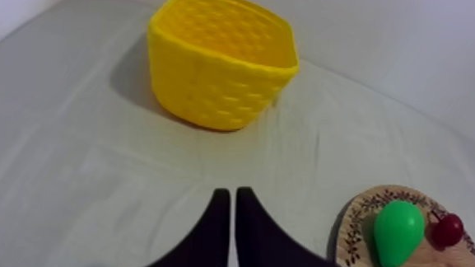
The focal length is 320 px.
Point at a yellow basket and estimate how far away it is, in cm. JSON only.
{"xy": [224, 85], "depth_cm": 36.3}
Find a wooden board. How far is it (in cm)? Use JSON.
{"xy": [363, 213], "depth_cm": 38.5}
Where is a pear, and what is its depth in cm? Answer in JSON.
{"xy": [397, 234], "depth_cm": 32.3}
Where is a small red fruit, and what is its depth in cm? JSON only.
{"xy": [448, 230], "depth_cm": 36.1}
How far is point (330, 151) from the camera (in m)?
0.48
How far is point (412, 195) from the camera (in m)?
0.43
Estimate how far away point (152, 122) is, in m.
0.41
